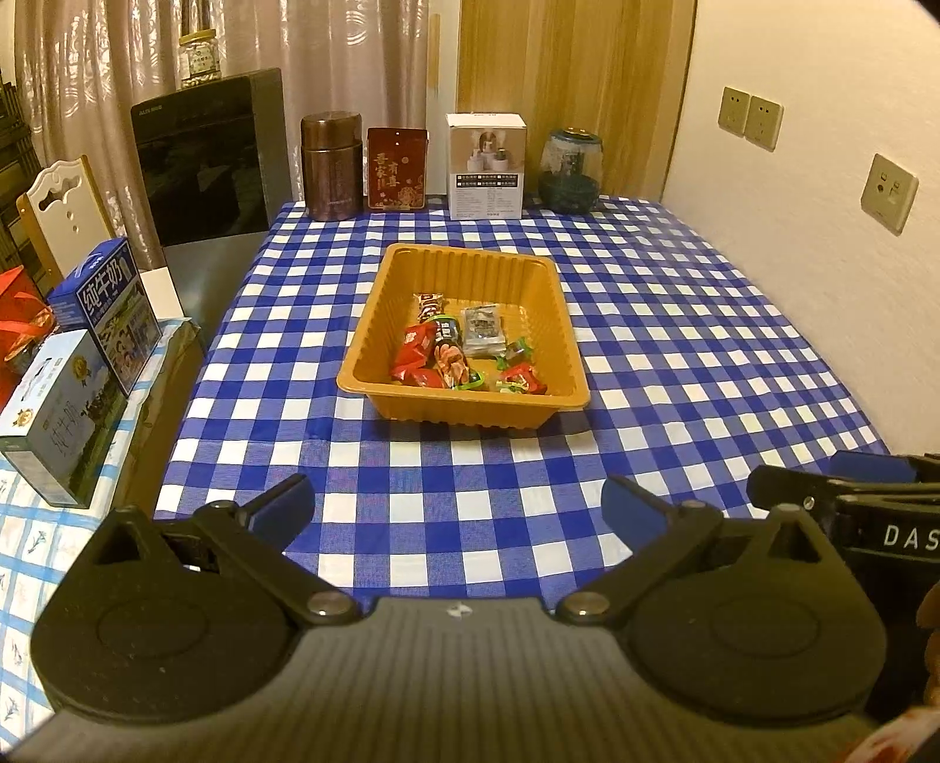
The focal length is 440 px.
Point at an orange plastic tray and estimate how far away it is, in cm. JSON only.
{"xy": [523, 284], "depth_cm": 56.7}
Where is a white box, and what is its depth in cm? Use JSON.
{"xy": [484, 144], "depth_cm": 68.3}
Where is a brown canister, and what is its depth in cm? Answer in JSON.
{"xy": [331, 136], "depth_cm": 66.1}
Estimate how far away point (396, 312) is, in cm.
51.0
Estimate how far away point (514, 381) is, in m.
0.449
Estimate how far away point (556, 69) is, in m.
0.709
